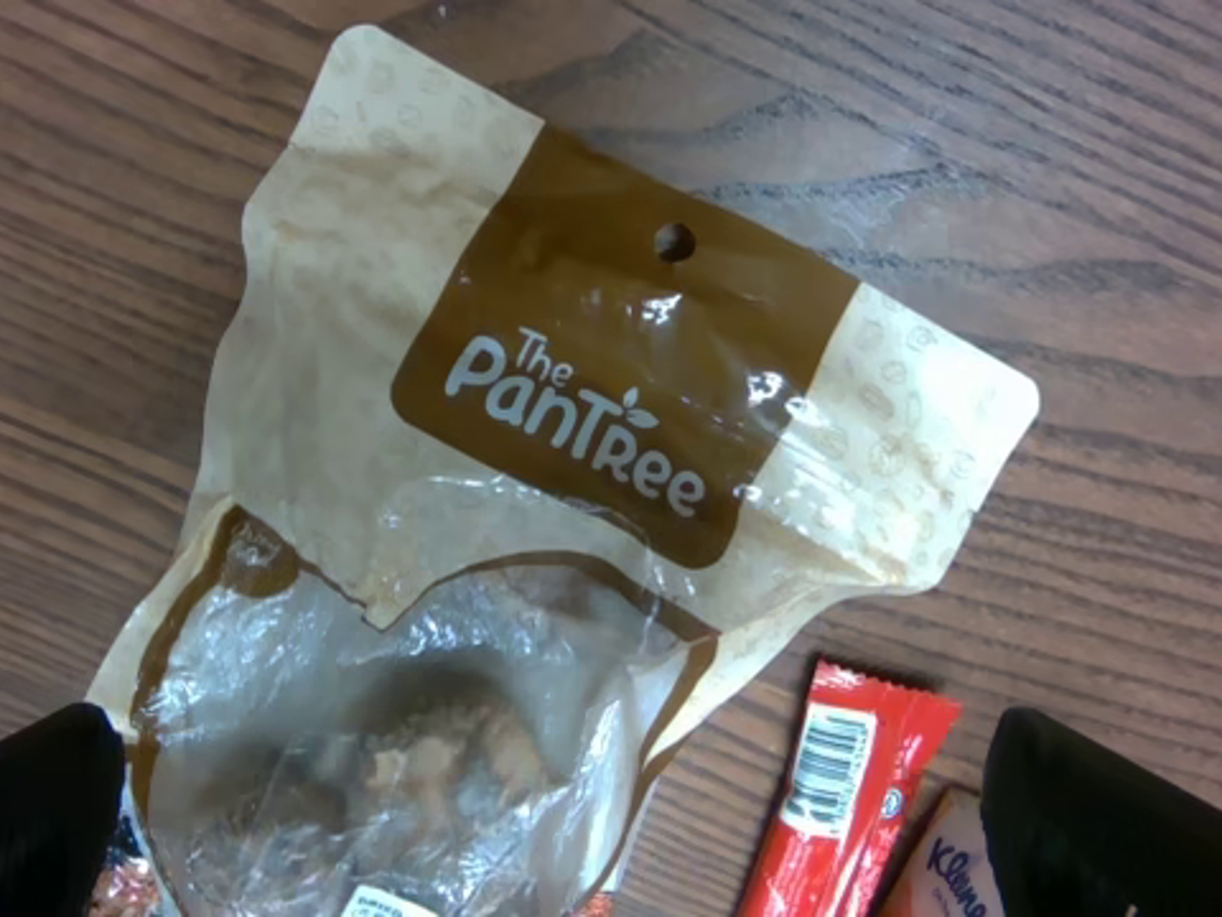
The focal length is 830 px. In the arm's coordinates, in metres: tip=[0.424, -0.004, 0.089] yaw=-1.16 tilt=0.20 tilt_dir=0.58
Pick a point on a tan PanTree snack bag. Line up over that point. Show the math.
Tan PanTree snack bag: pixel (594, 436)
Spot straight below the gripper: (549, 547)
Offset right in the picture ≈ 0.009 m
Offset up in the picture ≈ 0.022 m
Picture right, in the arm's axes = (cos(yaw), sin(yaw)) = (cos(-1.16), sin(-1.16)) = (0.399, -0.917)
Picture up, in the arm's axes = (-sin(yaw), cos(yaw)) = (0.917, 0.399)
Move = offset right × picture right + offset up × picture up = 0.009 × (0.399, -0.917) + 0.022 × (0.917, 0.399) = (0.024, 0.001) m
New position = tip + move = (0.424, -0.004) + (0.024, 0.001) = (0.448, -0.003) m
Length of the move = √(0.024² + 0.001²) = 0.024 m
Lined up to begin with (within 0.02 m)? 0.024 ≥ 0.02, so no
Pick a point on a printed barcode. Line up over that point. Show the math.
Printed barcode: pixel (836, 737)
Spot straight below the gripper: (549, 547)
Offset right in the picture ≈ 0.065 m
Offset up in the picture ≈ -0.053 m
Picture right, in the arm's axes = (cos(yaw), sin(yaw)) = (cos(-1.16), sin(-1.16)) = (0.399, -0.917)
Picture up, in the arm's axes = (-sin(yaw), cos(yaw)) = (0.917, 0.399)
Move = offset right × picture right + offset up × picture up = 0.065 × (0.399, -0.917) + (-0.053) × (0.917, 0.399) = (-0.023, -0.081) m
New position = tip + move = (0.424, -0.004) + (-0.023, -0.081) = (0.401, -0.085) m
Length of the move = √((-0.023)² + (-0.081)²) = 0.084 m
Lined up to begin with (within 0.02 m)? 0.084 ≥ 0.02, so no
